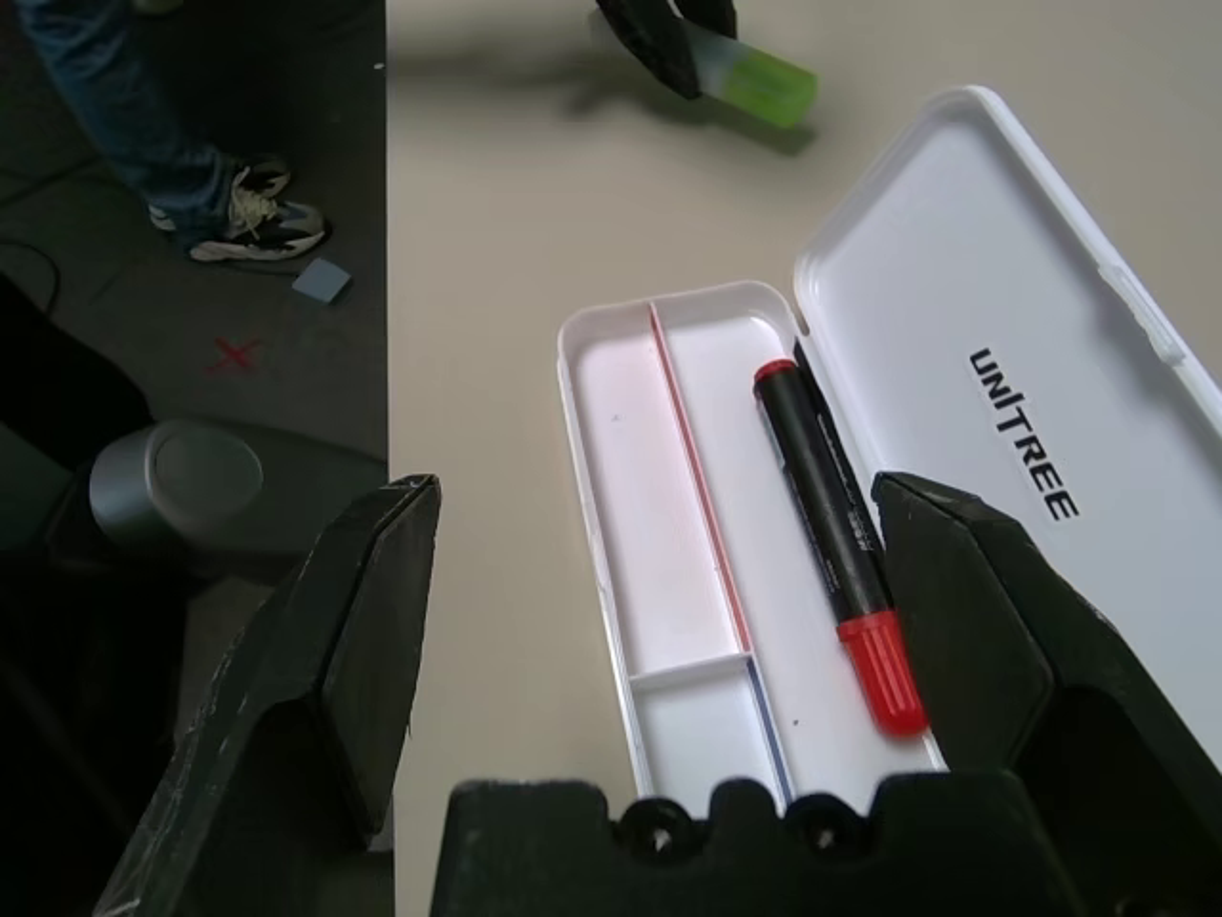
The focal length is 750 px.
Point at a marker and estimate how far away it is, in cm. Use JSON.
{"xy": [842, 535], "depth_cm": 22.0}
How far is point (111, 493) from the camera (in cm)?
36.5
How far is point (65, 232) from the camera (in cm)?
137.8
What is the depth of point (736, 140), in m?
0.33
